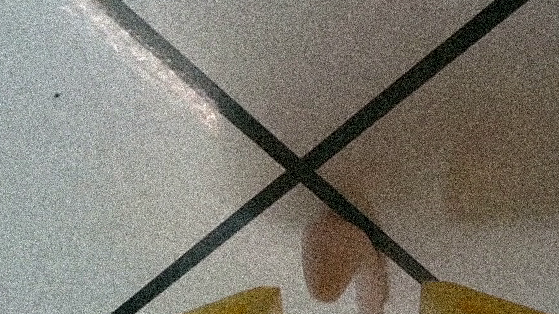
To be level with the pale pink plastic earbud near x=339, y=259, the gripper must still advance 1.1 centimeters.
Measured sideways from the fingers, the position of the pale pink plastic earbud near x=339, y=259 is 0.2 centimeters to the left.
